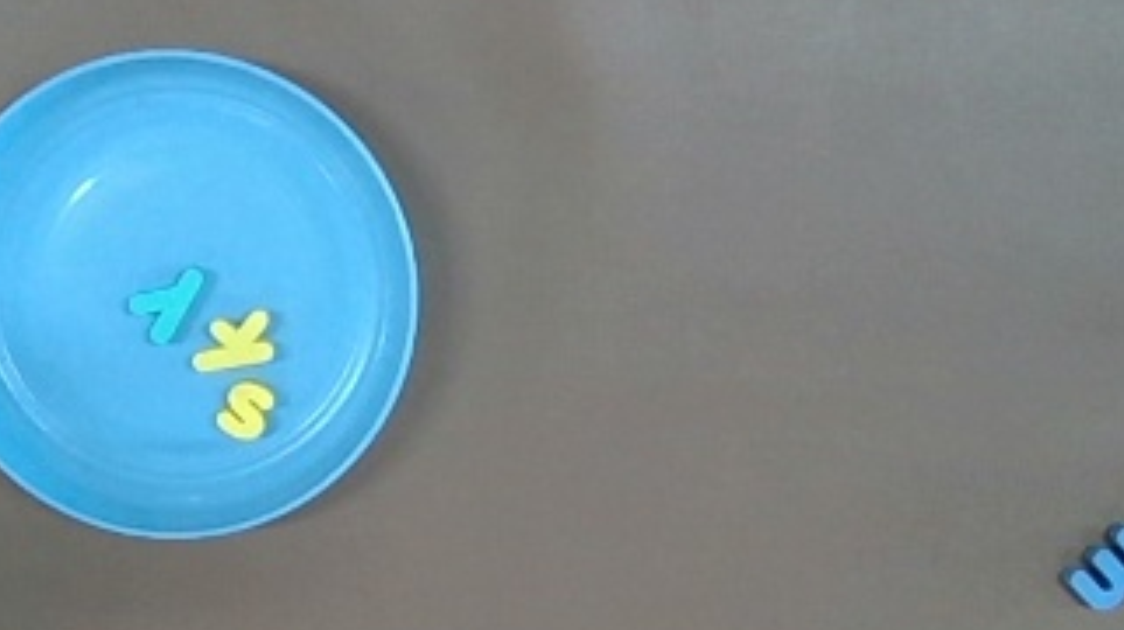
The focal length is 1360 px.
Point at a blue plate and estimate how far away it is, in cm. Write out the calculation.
Location: (159, 197)
Opposite edges: (171, 50), (171, 537)
Apparent size = 537 - 50 = 487 px
True size ≈ 19.9 cm
Depth = focal length * true size / apparent size = 1360 * 19.9 / 487 = 55.6 cm
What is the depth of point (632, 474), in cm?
58.2
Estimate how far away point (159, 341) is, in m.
0.561
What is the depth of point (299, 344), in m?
0.566
